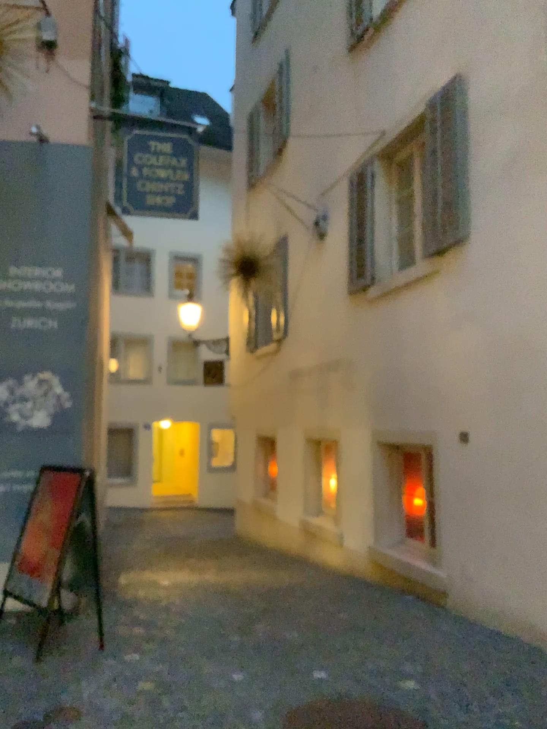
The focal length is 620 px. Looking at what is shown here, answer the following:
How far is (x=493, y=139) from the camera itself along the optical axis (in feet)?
15.1

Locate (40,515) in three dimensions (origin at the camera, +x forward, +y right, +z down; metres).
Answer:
(3.95, -1.49, 1.02)

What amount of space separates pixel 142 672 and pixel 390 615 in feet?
6.91

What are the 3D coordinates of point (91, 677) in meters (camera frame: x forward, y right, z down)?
(3.38, -1.00, 1.77)

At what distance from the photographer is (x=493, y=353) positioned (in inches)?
176

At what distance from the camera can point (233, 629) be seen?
4.36m

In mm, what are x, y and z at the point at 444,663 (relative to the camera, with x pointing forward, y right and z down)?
(3713, 1039, 1854)

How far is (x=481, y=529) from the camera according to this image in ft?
14.9

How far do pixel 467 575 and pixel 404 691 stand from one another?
156cm

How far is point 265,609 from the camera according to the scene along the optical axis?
488 centimetres

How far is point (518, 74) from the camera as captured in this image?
168 inches

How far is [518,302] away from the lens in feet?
13.8

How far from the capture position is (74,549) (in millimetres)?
4070

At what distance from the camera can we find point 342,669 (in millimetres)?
3686

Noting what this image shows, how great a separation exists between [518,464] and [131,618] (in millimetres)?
2962
